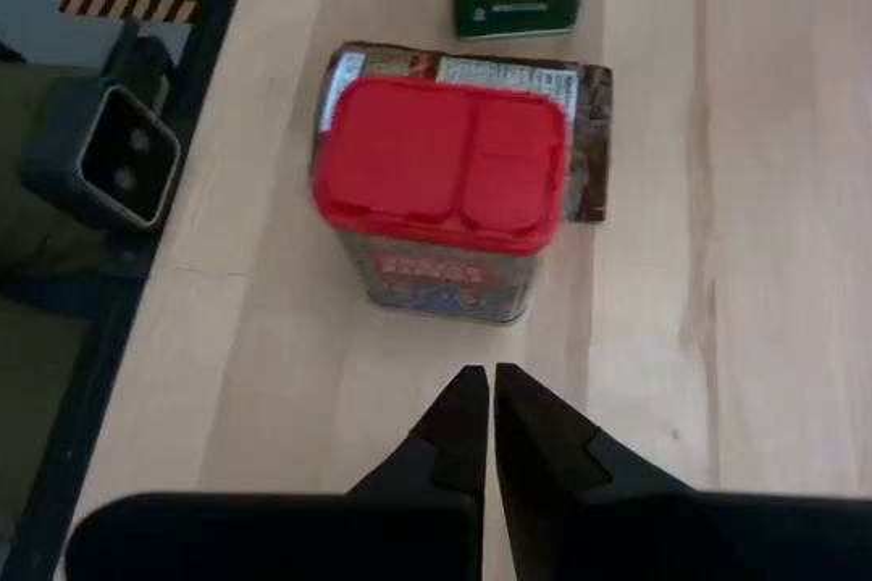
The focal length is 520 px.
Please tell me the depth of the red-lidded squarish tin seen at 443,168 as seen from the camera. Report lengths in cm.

13.6 centimetres

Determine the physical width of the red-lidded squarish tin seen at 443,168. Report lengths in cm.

6.5 centimetres

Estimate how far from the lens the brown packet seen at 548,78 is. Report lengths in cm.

23.3 centimetres

